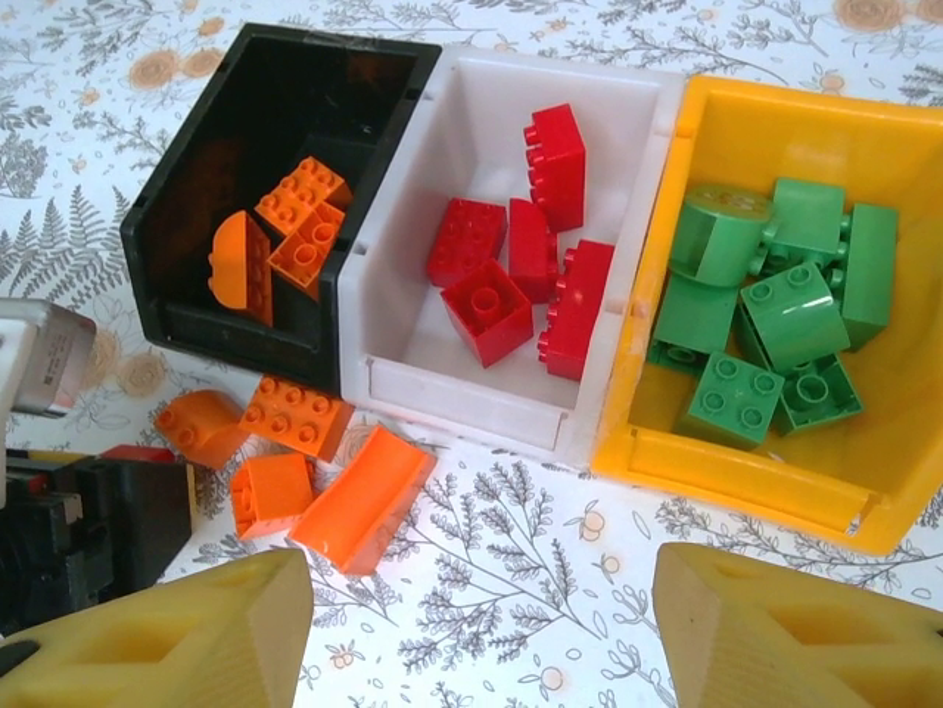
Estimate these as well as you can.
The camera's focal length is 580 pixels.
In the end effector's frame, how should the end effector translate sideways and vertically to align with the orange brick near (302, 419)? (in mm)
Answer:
To line the gripper up with the orange brick near (302, 419) in its own frame, it should move 87mm to the left and 81mm down.
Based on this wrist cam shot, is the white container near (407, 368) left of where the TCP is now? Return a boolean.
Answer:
True
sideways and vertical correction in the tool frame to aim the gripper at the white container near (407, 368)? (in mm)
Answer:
Move the gripper 31mm to the left and 46mm down.
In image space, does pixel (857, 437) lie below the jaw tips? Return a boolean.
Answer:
False.
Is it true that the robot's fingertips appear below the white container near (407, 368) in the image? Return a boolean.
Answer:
True.
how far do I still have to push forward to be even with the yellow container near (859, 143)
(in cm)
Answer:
19.8cm ahead.
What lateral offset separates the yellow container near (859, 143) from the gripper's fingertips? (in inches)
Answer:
Around 6.8in to the right.
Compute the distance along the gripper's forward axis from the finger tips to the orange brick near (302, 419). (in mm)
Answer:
The orange brick near (302, 419): 180mm.
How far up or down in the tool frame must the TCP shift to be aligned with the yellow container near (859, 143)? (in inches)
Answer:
The gripper should go 1.9in up.
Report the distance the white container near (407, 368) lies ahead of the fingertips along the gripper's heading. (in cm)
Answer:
16.7cm in the pointing direction.
